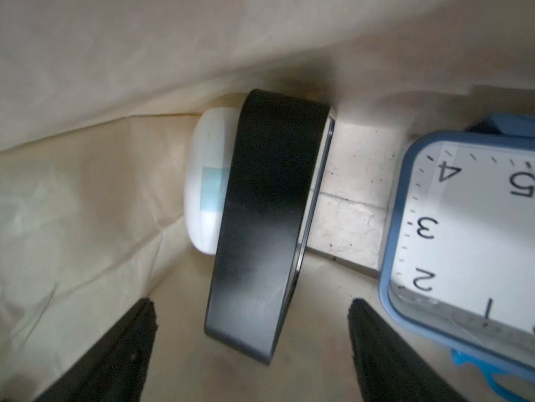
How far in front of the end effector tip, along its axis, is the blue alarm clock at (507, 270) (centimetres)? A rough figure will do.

The blue alarm clock at (507, 270) lies ahead of the gripper tips, along the gripper axis, by 3 centimetres.

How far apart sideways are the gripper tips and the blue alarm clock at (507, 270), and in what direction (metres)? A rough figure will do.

Taken left-right from the claw, the blue alarm clock at (507, 270) is located 0.12 metres right.

